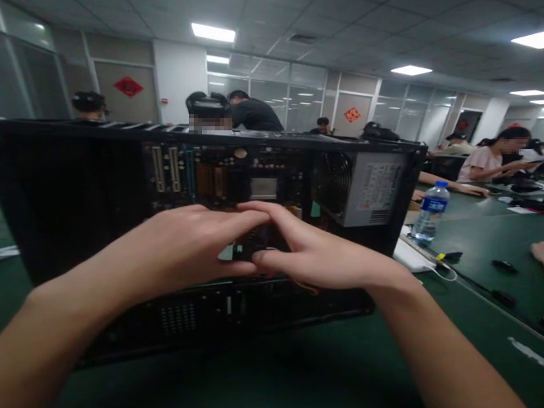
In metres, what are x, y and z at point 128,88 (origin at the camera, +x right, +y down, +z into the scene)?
(-2.714, -2.967, 5.224)

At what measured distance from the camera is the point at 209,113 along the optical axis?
1050mm

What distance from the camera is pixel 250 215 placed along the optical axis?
0.767ft

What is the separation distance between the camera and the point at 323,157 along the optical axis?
15.80 inches

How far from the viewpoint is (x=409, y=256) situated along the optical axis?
21.94 inches

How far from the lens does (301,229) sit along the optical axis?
0.229m

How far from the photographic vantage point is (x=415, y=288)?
202mm

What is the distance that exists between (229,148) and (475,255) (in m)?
0.752

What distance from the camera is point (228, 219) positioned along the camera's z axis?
0.223 m

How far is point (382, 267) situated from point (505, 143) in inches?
93.41

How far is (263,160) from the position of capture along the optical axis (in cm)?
41.5

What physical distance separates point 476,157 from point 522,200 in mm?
879

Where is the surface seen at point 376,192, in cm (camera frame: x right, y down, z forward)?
(13.9, -2.0, 32.0)

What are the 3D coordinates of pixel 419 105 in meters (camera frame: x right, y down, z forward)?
(4.210, -3.744, 6.496)

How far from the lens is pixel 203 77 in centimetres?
495.7

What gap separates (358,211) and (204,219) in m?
0.203
